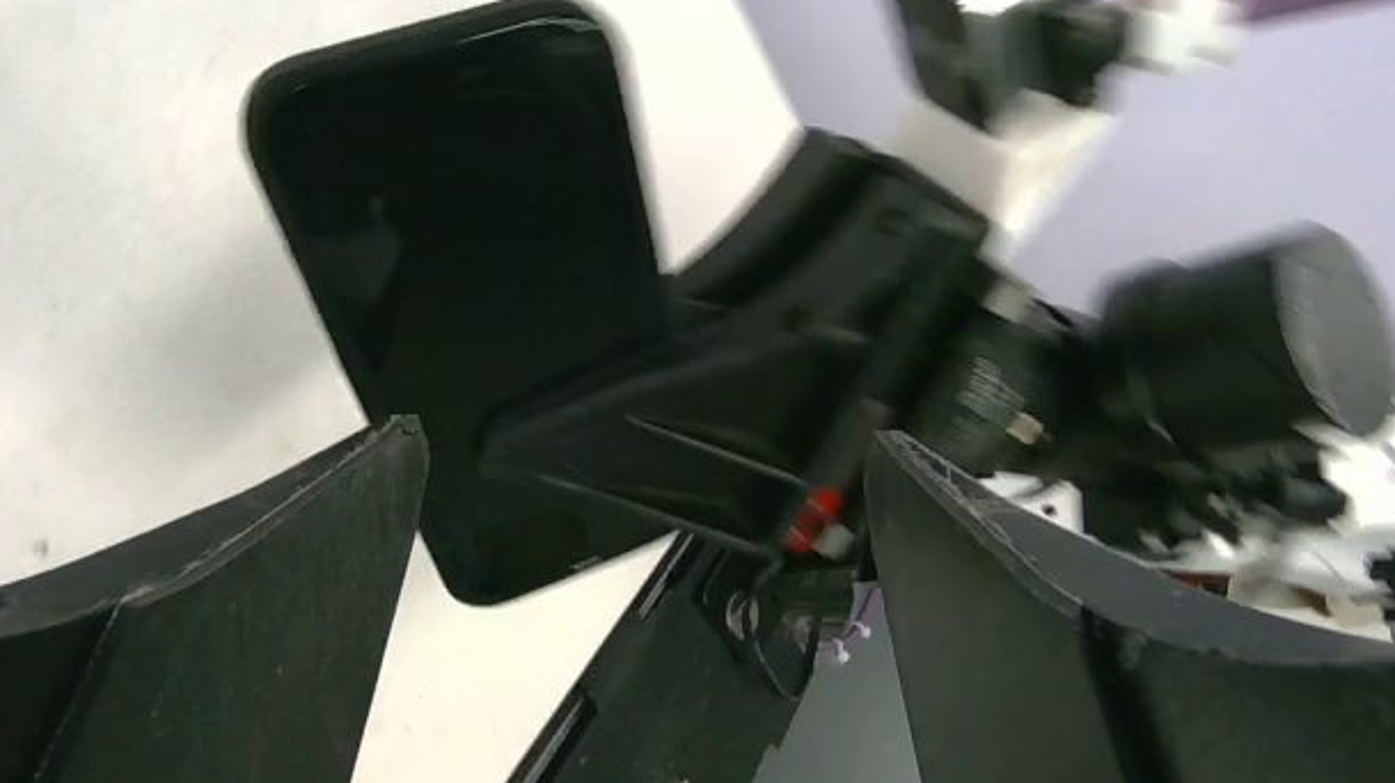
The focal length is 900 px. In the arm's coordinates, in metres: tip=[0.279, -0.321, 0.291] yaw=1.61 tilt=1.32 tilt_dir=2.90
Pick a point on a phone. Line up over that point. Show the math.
Phone: at (450, 170)
Where the gripper would land: (116, 537)
Offset right in the image ≈ -0.017 m, ignoring height (the point only appears right of the landing spot because of the viewpoint)
Offset up in the image ≈ 0.059 m
Image right, in the arm's axes = (cos(yaw), sin(yaw)) = (cos(1.61), sin(1.61)) = (-0.039, 0.999)
Image up, in the arm's axes = (-sin(yaw), cos(yaw)) = (-0.999, -0.039)
Move = offset right × image right + offset up × image up = -0.017 × (-0.039, 0.999) + 0.059 × (-0.999, -0.039) = (-0.058, -0.019) m
New position = tip + move = (0.279, -0.321) + (-0.058, -0.019) = (0.221, -0.340) m
Distance to move = √((-0.058)² + (-0.019)²) = 0.061 m
Lined up already (within 0.02 m)? 0.061 ≥ 0.02, so no
